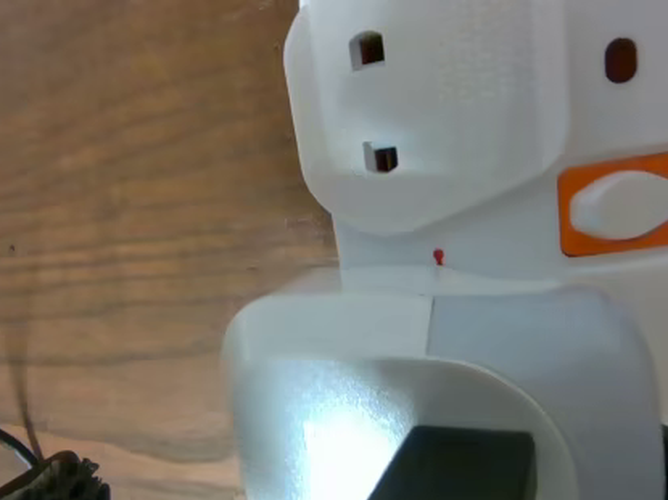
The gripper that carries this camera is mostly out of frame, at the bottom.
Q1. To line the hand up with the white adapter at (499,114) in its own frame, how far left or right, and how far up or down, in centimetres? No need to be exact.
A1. right 3 / up 6

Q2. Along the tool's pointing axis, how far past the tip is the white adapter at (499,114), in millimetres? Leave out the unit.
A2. 16

